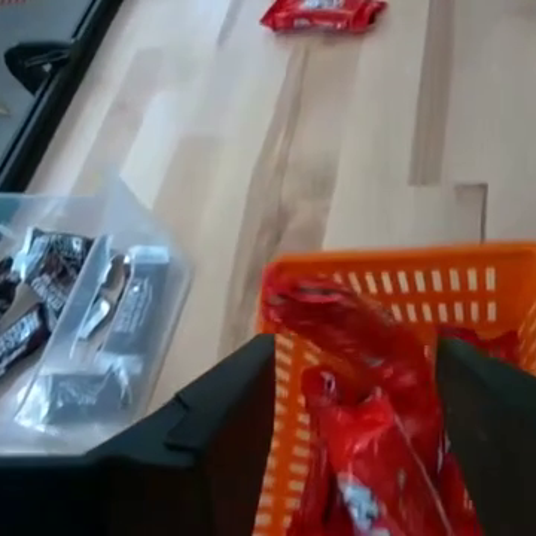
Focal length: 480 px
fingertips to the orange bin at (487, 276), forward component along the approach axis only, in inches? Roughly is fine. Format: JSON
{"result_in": 3}
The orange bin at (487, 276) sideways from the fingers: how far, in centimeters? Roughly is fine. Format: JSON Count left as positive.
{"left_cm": -6}
